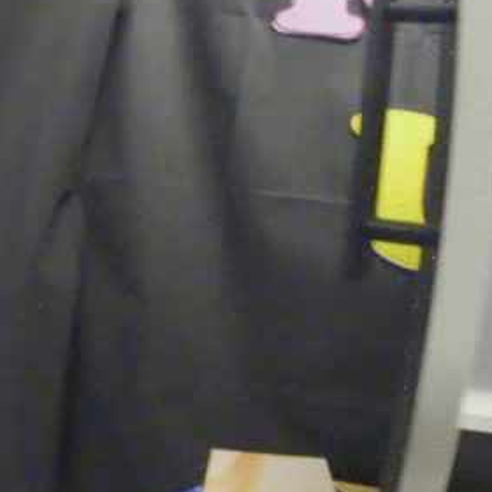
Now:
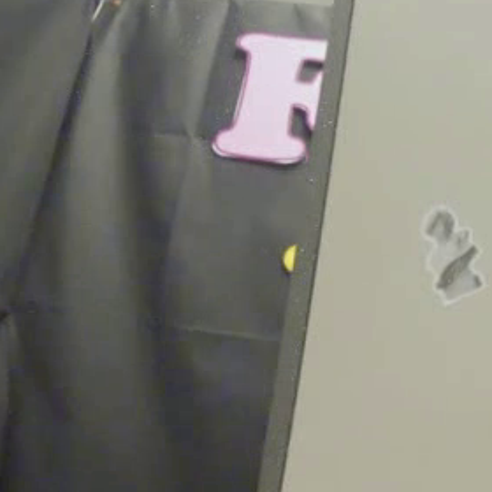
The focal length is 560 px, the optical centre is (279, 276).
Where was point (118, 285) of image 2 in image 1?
[186, 158]
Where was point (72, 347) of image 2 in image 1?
[142, 221]
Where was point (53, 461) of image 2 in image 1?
[124, 339]
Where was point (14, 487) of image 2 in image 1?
[84, 371]
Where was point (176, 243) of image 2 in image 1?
[242, 114]
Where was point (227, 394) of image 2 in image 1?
[301, 257]
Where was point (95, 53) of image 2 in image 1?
out of view
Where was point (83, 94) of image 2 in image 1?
out of view
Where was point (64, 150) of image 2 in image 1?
[120, 37]
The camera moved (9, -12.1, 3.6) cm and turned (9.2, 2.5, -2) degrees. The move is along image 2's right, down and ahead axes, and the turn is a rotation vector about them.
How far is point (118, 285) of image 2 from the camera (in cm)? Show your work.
In image 1: (186, 158)
Lens distortion: too large to triangulate
Depth ≈ 109.3 cm
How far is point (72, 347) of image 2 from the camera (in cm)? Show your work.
In image 1: (142, 221)
Lens distortion: too large to triangulate
Depth ≈ 107.8 cm
